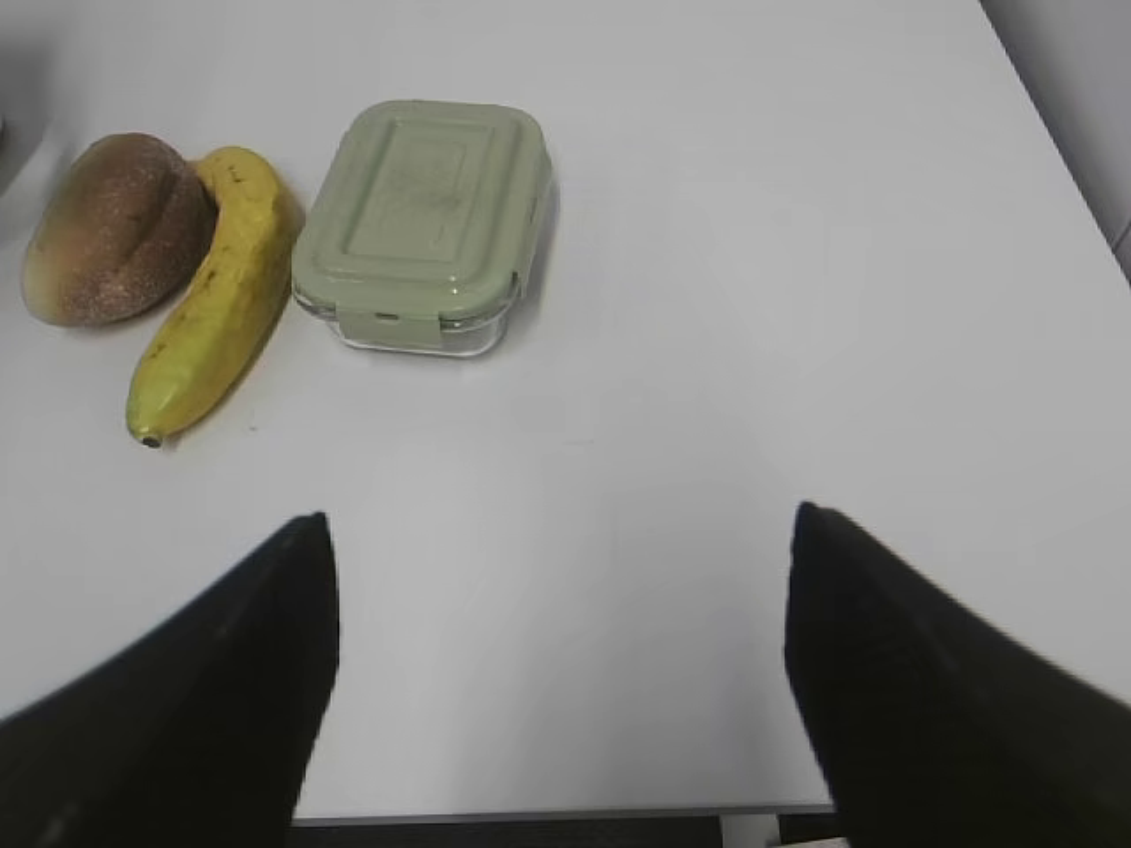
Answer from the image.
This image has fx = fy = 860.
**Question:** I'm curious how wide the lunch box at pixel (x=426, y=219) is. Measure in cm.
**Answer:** I'd put it at 10.9 cm.

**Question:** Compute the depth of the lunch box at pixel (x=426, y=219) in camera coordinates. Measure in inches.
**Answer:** Roughly 15.8 in from the viewpoint.

